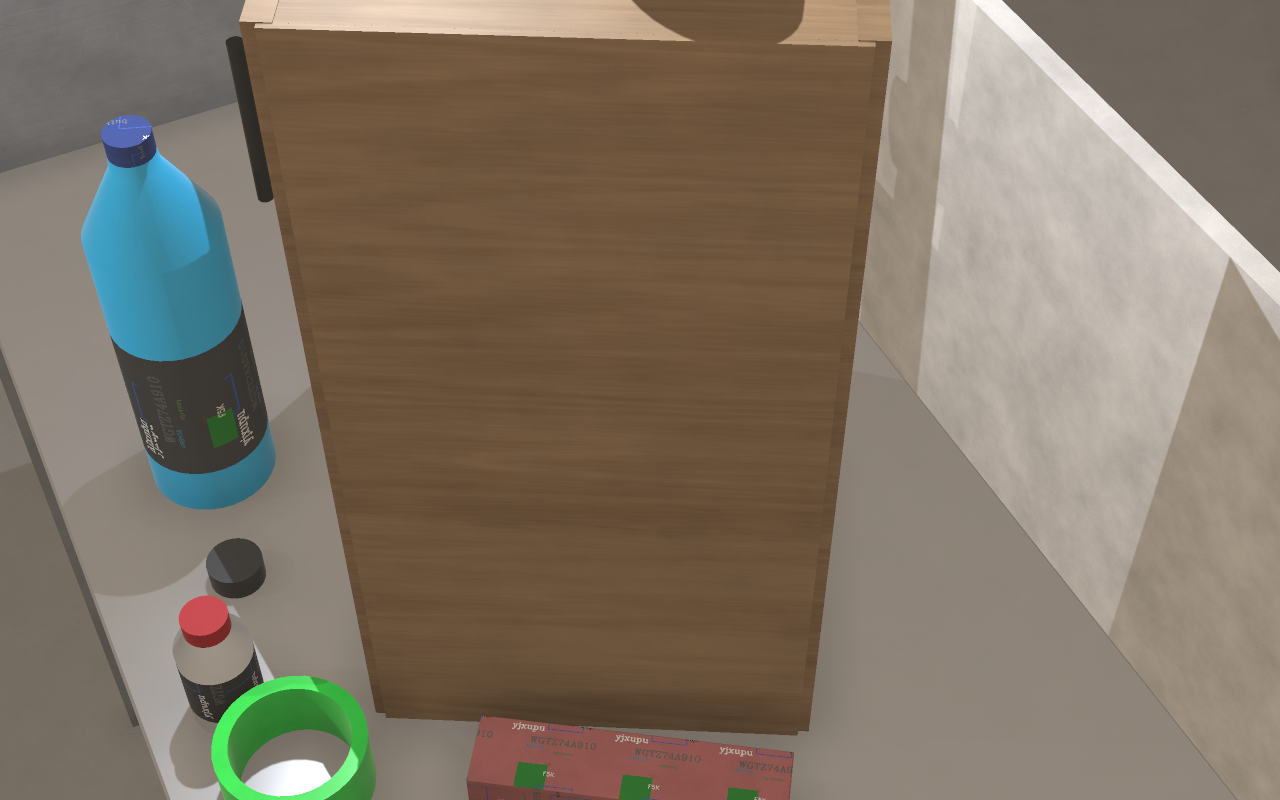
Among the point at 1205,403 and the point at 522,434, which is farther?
the point at 1205,403

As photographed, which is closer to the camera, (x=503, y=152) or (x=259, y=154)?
(x=503, y=152)

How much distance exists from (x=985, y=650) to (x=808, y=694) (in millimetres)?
145

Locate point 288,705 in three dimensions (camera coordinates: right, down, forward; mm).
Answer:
(-222, 193, 1197)

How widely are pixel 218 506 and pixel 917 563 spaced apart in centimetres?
49.3

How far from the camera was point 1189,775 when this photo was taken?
3.926ft

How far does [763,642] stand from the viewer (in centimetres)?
114.0

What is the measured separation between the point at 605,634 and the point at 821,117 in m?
0.42

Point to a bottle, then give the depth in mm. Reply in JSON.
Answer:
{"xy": [177, 324], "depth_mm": 1202}

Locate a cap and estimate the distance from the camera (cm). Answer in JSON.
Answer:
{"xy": [236, 568], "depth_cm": 128.4}

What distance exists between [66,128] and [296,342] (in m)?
0.31

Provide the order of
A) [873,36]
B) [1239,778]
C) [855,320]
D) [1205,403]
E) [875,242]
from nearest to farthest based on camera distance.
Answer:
[873,36] < [855,320] < [1205,403] < [1239,778] < [875,242]

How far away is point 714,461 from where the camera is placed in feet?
3.33

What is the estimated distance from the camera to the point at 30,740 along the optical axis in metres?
2.17

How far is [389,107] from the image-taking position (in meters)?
0.84

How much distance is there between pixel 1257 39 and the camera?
9.893 ft

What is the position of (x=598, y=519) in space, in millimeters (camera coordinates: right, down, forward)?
(-23, 67, 1058)

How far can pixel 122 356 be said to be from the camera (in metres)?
1.24

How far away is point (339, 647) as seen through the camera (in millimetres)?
1263
